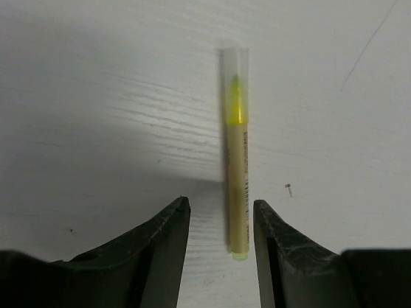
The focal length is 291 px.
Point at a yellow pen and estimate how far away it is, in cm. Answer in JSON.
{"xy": [236, 170], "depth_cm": 16.2}
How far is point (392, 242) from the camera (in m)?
0.24
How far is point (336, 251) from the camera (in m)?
0.22
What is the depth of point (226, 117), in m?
0.16
